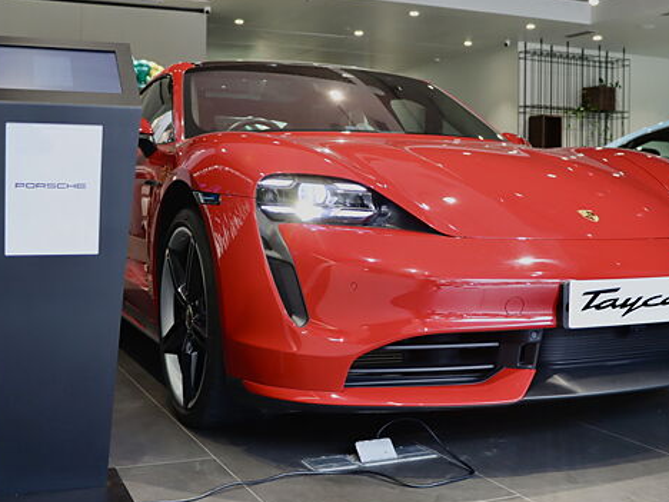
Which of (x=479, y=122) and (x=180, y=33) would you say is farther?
(x=180, y=33)

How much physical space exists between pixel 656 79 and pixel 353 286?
16813 mm

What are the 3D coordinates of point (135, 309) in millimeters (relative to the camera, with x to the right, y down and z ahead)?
(-757, 222, 3412)

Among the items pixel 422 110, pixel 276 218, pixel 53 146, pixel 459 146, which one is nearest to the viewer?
pixel 53 146

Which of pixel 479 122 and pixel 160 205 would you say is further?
pixel 479 122

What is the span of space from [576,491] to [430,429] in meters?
0.57

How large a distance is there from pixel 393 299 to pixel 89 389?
2.38 ft

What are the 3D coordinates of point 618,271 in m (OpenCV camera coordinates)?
(0.71, 0.05, 2.22)

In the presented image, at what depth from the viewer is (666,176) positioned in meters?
2.81

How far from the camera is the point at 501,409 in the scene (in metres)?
2.85

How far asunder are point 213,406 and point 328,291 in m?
0.58

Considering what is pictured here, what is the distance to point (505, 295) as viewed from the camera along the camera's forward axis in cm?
214

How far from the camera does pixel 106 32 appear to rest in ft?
38.1

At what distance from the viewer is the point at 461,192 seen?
233 centimetres

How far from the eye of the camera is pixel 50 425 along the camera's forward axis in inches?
79.7

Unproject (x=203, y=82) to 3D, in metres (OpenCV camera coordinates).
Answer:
(-0.46, -0.60, 3.15)

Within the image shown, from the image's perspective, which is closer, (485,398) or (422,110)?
(485,398)

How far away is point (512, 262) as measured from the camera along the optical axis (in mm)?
2164

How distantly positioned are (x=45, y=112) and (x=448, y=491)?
1255 millimetres

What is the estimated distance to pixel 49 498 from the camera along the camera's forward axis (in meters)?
2.03

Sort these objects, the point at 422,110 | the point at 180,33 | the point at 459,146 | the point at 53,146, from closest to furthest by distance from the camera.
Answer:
the point at 53,146, the point at 459,146, the point at 422,110, the point at 180,33

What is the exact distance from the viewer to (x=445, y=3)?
1269 cm

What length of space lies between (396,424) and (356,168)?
83cm
